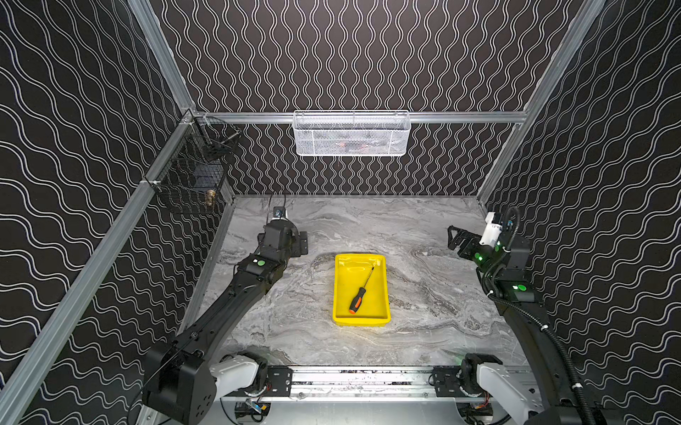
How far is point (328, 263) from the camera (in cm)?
100.9
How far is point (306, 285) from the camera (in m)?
0.955
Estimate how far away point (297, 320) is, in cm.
87.7
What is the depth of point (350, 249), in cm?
104.7
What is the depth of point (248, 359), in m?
0.652
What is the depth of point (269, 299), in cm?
92.1
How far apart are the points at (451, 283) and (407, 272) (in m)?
0.160
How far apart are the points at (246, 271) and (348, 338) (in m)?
0.448
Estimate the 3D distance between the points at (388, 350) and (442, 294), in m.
0.275
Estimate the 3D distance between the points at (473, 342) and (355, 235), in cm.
55.3
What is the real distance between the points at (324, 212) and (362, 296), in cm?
42.5
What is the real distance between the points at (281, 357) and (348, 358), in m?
0.203
